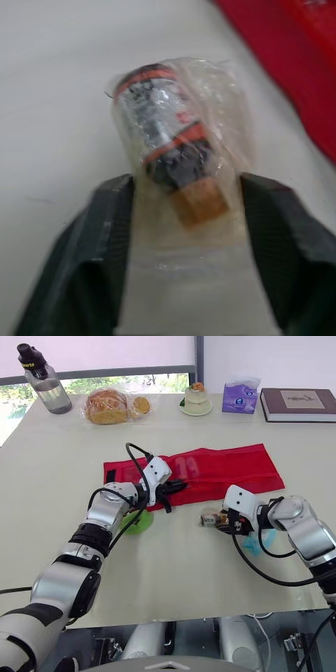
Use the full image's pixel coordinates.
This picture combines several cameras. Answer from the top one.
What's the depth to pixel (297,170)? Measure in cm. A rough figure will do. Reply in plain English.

Approximately 11 centimetres.

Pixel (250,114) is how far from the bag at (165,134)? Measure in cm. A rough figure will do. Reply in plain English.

It's about 5 centimetres.

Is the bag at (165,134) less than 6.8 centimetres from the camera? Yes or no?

No.

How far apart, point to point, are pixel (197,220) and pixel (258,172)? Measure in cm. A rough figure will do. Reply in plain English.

About 4 centimetres, straight-line.

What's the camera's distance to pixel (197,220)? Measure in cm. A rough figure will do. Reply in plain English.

Depth: 9 centimetres.

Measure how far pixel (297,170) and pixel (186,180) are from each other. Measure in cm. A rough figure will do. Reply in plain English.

approx 5 centimetres

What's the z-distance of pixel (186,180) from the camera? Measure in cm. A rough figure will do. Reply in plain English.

Depth: 9 centimetres.

